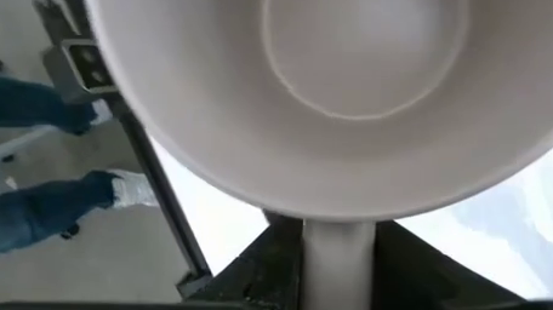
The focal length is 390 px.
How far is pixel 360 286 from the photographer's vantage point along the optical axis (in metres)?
0.081

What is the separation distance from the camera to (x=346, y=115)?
11.1cm

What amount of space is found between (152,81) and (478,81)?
0.075m

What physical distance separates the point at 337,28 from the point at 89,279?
5.418 feet

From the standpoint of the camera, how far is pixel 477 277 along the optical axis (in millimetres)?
64

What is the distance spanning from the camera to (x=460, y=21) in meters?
0.106

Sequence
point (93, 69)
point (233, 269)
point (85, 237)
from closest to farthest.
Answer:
point (233, 269) → point (93, 69) → point (85, 237)

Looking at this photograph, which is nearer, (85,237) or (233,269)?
(233,269)

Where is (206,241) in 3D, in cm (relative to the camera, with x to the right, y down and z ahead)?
(-6.5, 8.2, 36.9)

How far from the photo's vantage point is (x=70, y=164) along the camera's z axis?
4.485 ft

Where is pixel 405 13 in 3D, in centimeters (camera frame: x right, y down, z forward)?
(3.8, -4.1, 11.2)

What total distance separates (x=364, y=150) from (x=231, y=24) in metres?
0.050

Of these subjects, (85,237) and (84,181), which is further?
(85,237)

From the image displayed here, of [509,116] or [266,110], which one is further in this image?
[266,110]

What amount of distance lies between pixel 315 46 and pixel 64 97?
0.270 m

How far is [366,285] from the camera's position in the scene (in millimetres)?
82

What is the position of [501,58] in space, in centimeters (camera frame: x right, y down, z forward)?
(5.3, -2.2, 8.9)

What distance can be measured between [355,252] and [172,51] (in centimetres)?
5.9

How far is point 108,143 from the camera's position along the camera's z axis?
1313mm

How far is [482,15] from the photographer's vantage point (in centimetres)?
10.0

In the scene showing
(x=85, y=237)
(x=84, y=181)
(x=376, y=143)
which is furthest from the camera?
(x=85, y=237)

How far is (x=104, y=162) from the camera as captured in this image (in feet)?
4.377

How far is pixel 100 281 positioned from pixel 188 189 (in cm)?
135.7
